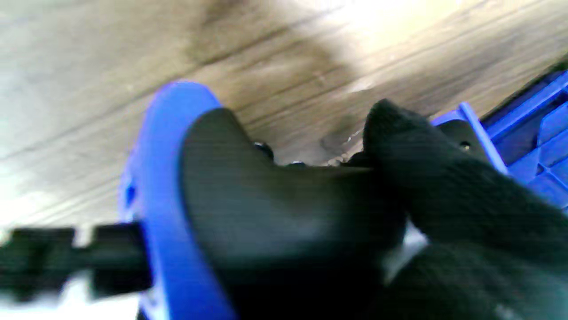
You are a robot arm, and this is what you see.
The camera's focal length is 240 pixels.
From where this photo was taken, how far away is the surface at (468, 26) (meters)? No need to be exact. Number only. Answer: 0.10
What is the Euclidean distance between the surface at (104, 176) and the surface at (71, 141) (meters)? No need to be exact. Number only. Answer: 0.02
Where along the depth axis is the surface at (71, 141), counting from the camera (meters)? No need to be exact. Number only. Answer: 0.07
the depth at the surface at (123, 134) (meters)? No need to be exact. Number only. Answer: 0.07
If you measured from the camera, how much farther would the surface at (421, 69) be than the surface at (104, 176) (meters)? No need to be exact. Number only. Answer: 0.03
